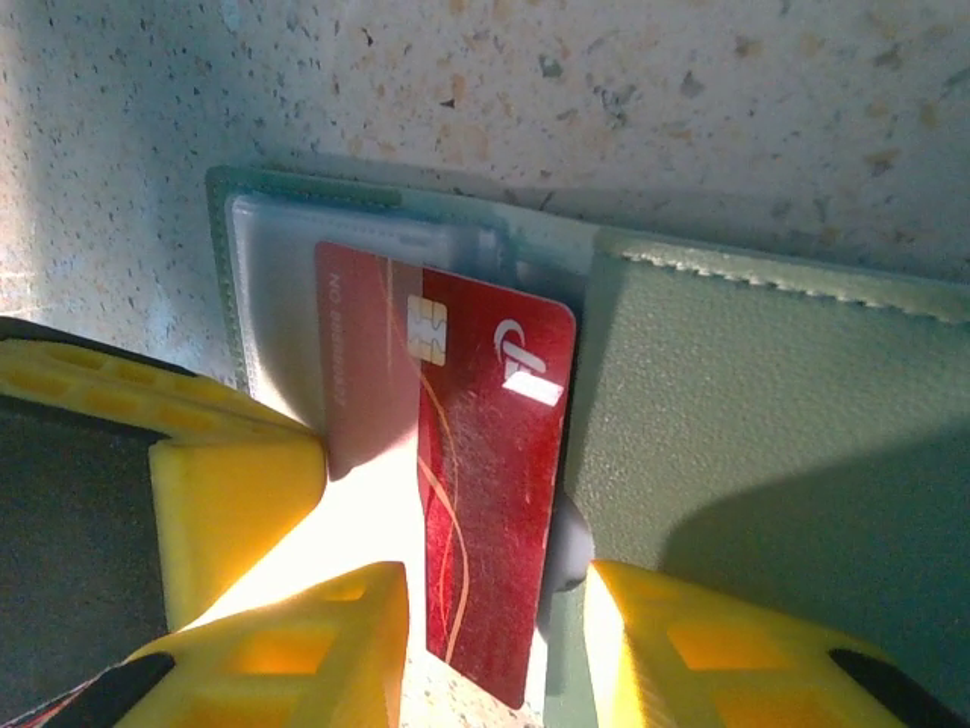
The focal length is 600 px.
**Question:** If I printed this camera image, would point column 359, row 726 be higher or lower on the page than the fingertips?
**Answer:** lower

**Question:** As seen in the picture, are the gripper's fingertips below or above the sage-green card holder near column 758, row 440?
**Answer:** below

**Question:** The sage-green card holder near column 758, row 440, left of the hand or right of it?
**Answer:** right

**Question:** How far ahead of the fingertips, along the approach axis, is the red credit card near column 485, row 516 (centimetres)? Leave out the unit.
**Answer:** 1.7

